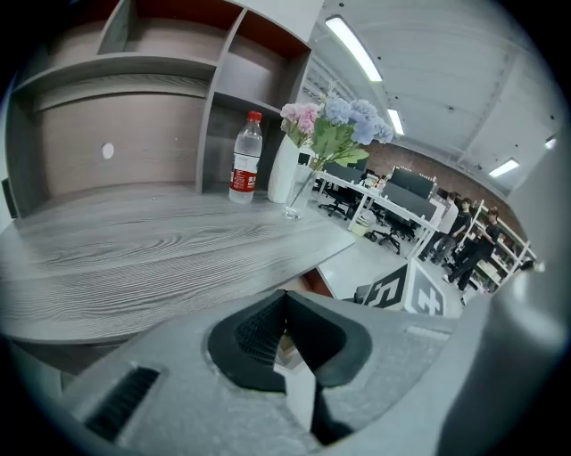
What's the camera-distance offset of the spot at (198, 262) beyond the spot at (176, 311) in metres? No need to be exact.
0.06
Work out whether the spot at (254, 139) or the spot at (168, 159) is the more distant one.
spot at (168, 159)
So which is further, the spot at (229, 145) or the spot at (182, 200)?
spot at (229, 145)
